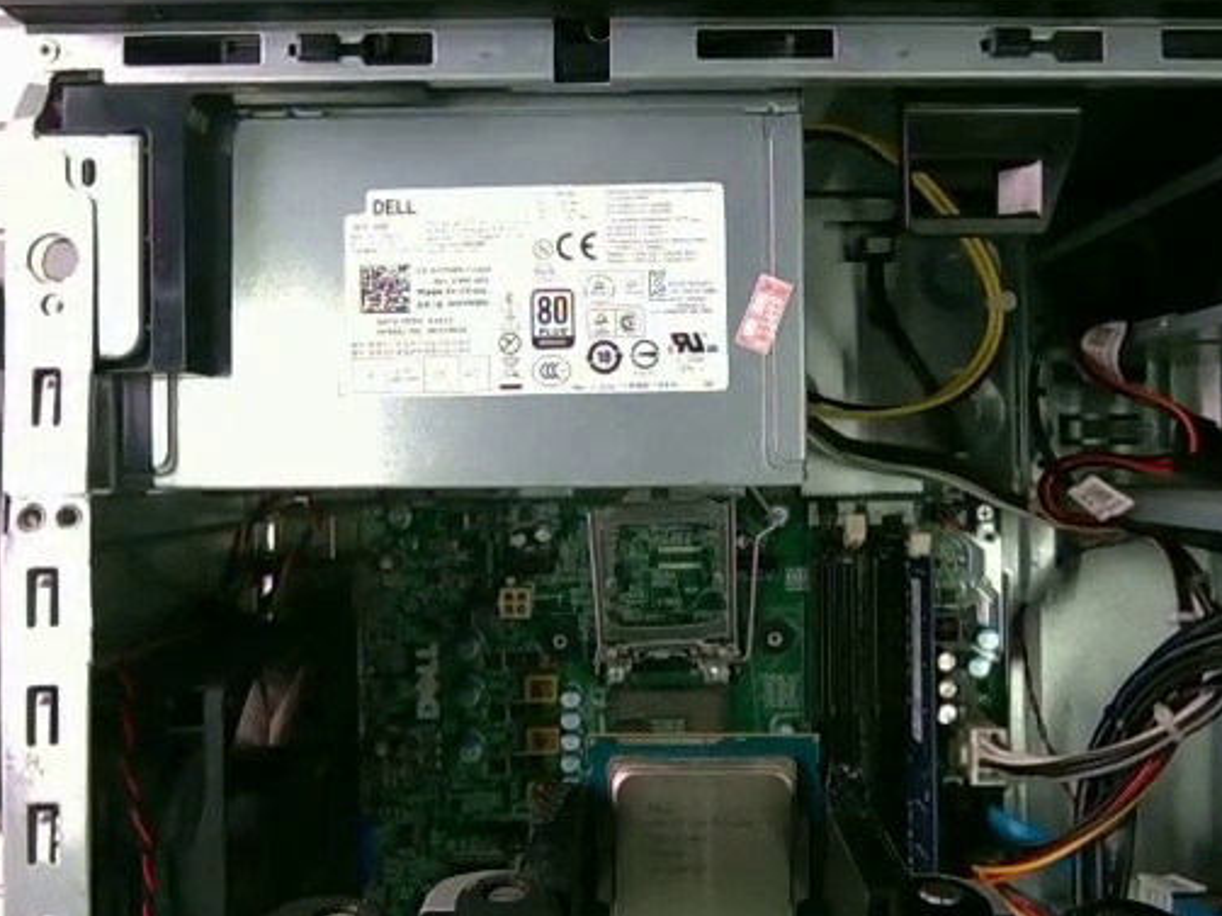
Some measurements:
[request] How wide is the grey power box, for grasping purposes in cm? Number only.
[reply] 7.9
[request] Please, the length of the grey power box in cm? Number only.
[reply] 11.5
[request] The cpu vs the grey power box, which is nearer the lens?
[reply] cpu
